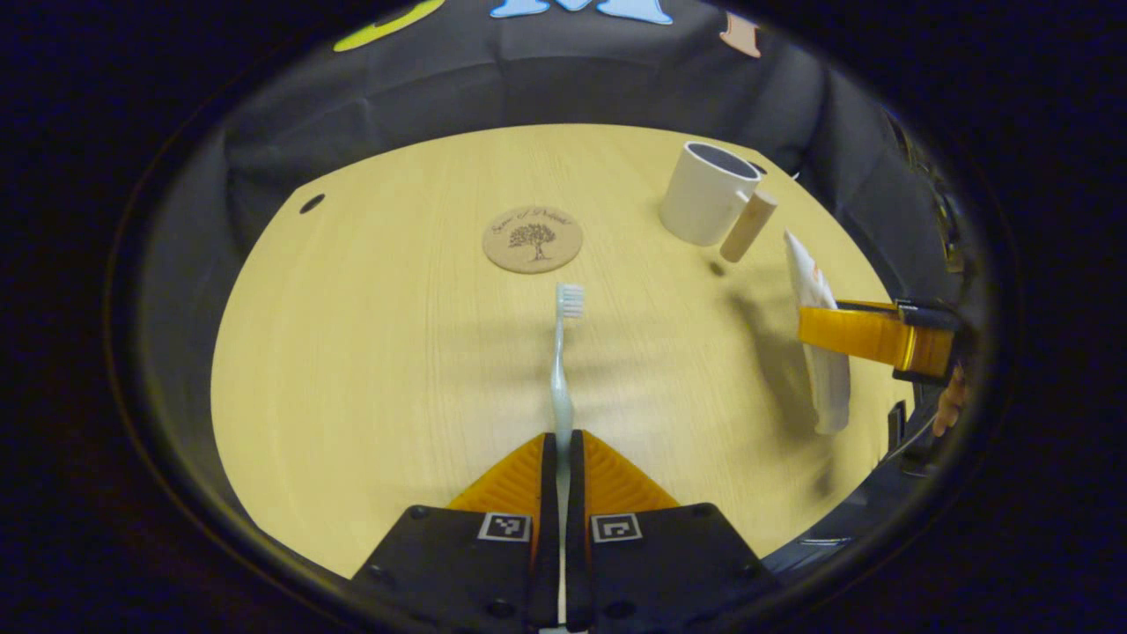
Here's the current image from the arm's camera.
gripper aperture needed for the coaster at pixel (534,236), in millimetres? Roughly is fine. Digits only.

102

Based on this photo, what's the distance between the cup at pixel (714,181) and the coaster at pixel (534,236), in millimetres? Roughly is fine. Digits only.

193

